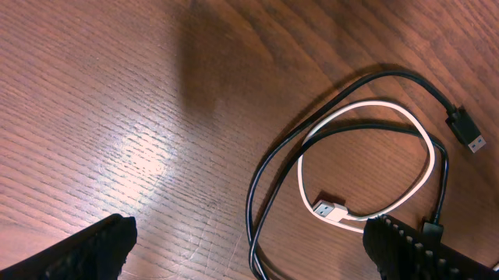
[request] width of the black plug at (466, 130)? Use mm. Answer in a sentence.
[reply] The real width of the black plug at (466, 130) is roughly 18 mm.
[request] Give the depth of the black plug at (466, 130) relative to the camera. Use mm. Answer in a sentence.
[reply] Relative to the camera, the black plug at (466, 130) sits at a depth of 198 mm.
